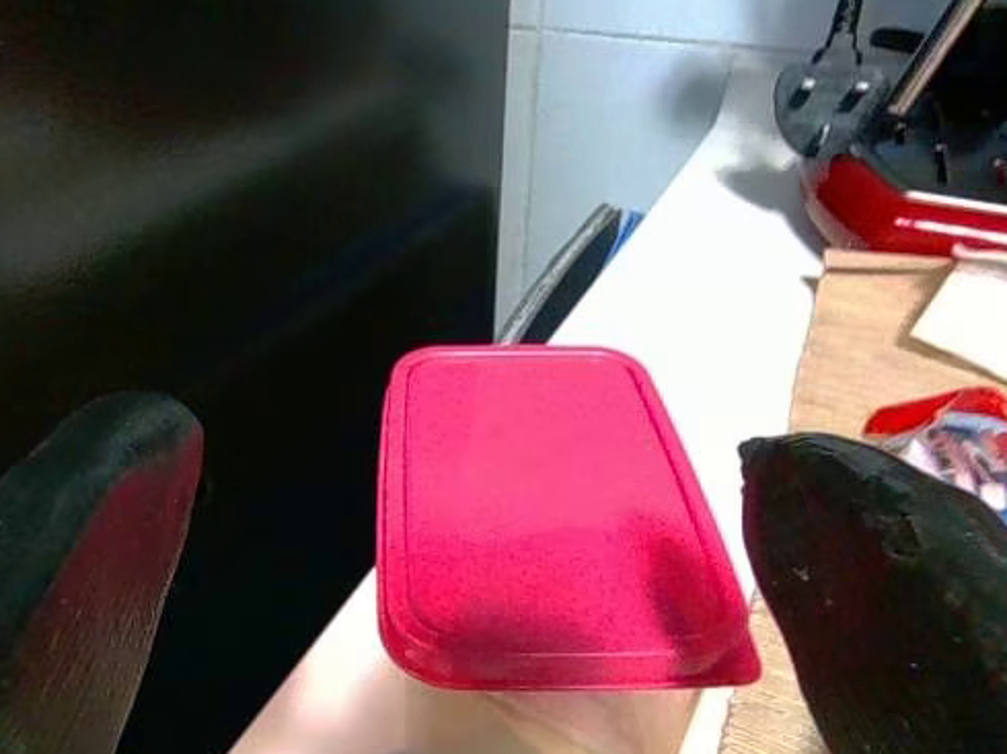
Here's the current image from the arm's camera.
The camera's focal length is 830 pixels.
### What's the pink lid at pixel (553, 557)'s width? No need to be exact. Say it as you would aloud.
Six centimetres.

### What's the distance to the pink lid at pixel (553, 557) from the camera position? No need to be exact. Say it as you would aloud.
Fourteen centimetres.

